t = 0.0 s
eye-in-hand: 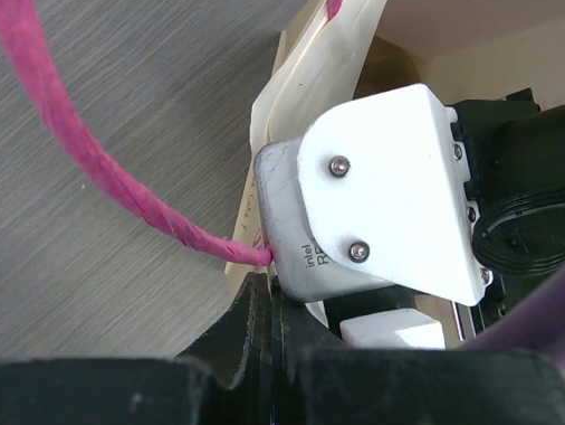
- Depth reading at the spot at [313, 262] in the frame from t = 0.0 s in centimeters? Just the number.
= 11.2
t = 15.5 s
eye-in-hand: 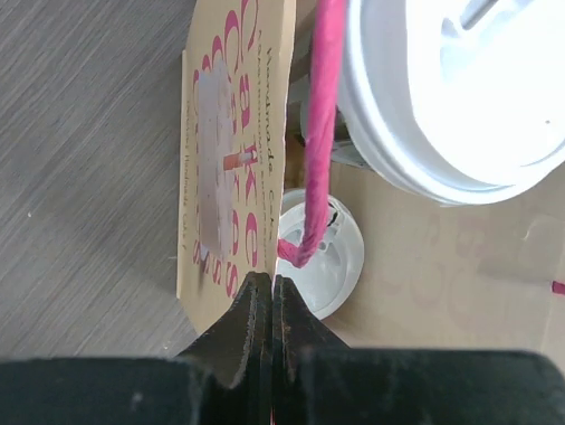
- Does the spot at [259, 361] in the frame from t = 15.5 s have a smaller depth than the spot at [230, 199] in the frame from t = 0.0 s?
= Yes
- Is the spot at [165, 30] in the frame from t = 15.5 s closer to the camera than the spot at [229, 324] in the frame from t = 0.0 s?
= No
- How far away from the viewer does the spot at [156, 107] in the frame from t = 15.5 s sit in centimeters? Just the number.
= 36.6
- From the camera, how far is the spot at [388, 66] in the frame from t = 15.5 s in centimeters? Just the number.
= 10.5
